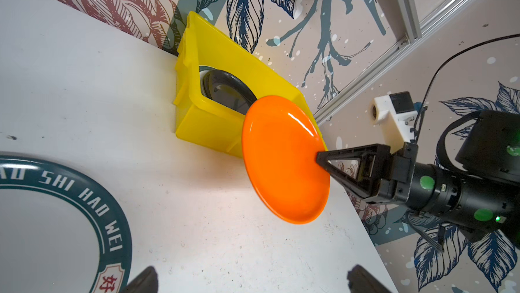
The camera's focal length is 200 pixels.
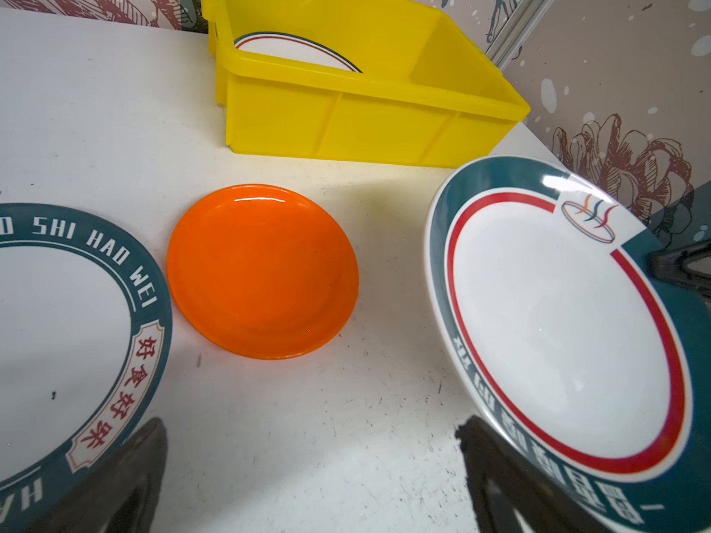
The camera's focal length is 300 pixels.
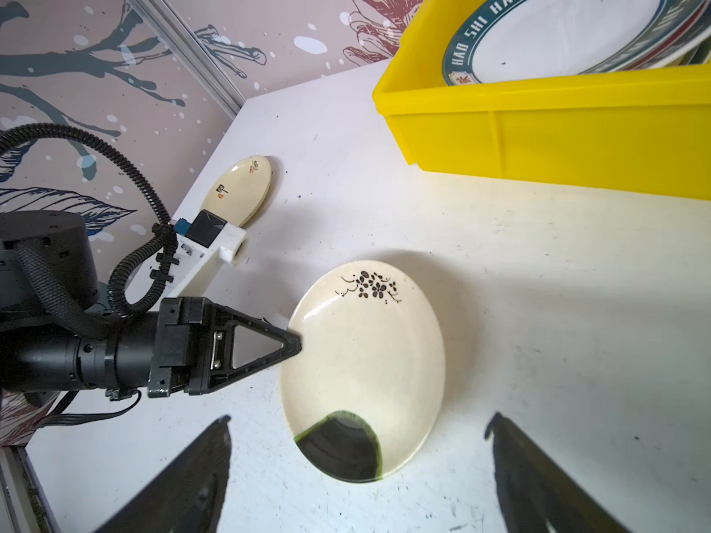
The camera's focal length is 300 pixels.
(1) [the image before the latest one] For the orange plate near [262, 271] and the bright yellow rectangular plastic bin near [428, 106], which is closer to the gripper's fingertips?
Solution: orange plate
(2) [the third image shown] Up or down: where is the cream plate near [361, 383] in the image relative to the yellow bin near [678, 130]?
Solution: down
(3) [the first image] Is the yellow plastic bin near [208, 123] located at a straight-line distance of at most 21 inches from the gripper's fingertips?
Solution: Yes
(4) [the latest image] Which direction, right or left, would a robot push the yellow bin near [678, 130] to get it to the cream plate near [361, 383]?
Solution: left
